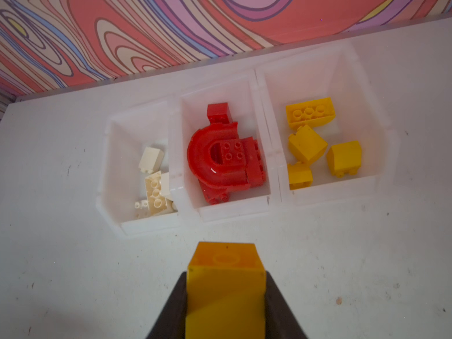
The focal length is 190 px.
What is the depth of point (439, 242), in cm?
22.0
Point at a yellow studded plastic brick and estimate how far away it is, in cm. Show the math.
Pixel: (226, 273)
Endpoints: (187, 293), (264, 295)
Size in the image = √((264 - 187)² + (295 - 293)²) = 77 px
Physical size ≈ 3.0 cm
Depth = focal length × physical size / size in the image = 190 × 3.0 / 77 = 7.4 cm
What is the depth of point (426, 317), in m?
0.204
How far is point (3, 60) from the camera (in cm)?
47.3
